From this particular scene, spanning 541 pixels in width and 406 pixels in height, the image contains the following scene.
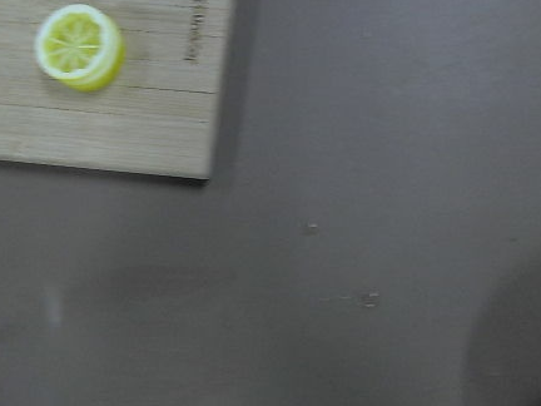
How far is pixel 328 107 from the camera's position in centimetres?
43.9

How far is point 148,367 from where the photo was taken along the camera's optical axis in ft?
1.434

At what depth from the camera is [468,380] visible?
0.406 meters

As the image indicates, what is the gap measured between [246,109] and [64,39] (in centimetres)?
14.5

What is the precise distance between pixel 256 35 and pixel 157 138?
0.112m

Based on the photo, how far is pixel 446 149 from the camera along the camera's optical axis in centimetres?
42.5

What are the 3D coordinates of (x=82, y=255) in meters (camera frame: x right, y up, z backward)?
(-0.145, -0.040, -0.453)

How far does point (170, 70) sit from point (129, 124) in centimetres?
5.2

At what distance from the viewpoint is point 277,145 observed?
1.449ft

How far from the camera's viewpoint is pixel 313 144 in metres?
0.438

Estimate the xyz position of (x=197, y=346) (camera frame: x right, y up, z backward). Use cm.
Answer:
(-5.4, -10.5, -43.4)

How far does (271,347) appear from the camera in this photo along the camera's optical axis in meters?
0.427

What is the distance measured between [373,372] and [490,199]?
5.91 inches

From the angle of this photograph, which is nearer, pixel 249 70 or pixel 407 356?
pixel 407 356

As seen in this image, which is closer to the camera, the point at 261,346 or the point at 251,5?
the point at 261,346

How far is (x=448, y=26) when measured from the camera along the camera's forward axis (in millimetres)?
434

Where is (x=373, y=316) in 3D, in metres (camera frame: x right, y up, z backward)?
(0.075, -0.082, -0.420)

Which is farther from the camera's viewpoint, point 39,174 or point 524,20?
point 39,174

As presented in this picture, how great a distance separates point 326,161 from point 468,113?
0.368ft

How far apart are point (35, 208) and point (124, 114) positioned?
10.4 cm

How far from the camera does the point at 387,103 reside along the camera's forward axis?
43.4cm
